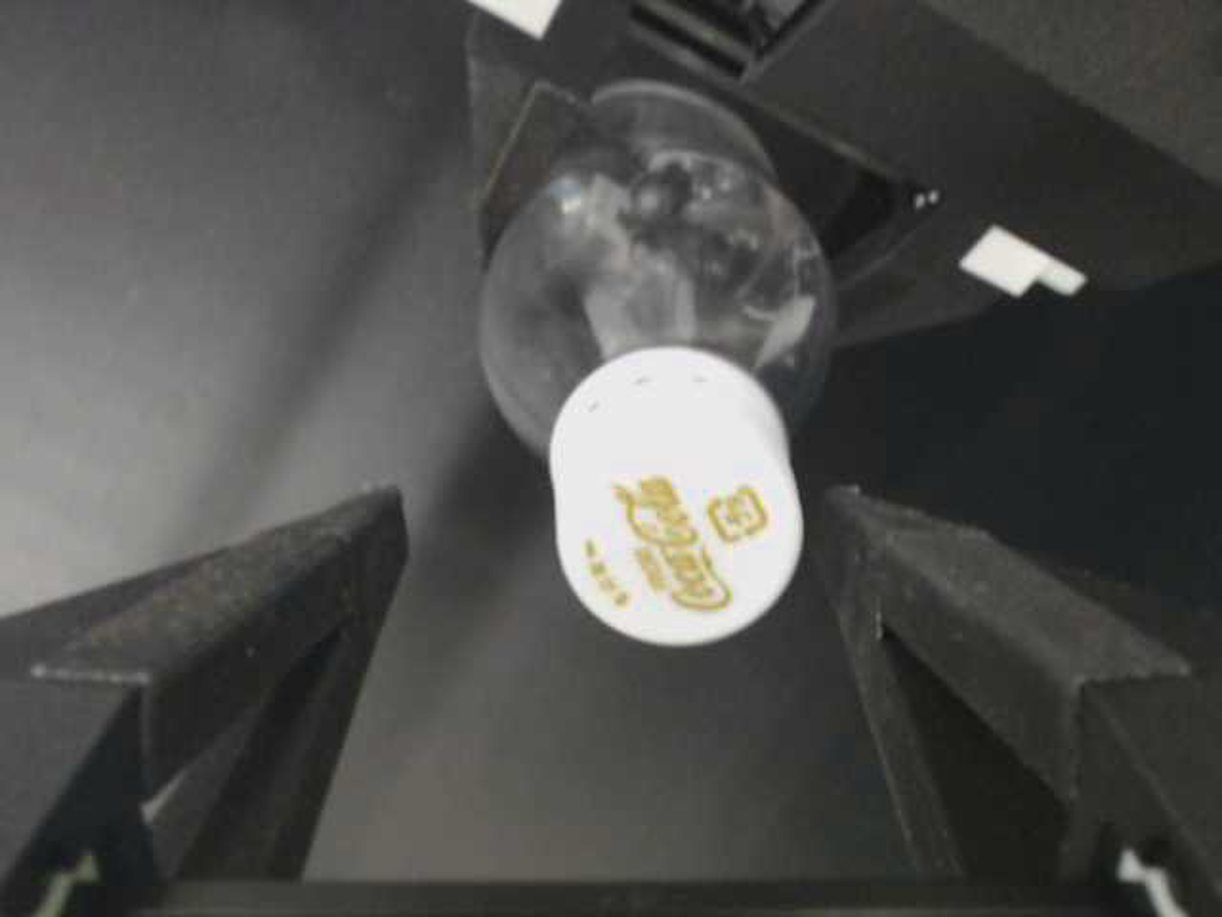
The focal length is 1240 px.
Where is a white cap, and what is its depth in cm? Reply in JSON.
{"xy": [673, 476], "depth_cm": 14.3}
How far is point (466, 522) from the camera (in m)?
0.35
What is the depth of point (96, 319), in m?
0.33
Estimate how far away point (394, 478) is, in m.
0.35
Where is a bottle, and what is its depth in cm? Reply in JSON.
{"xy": [659, 306], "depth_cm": 19.7}
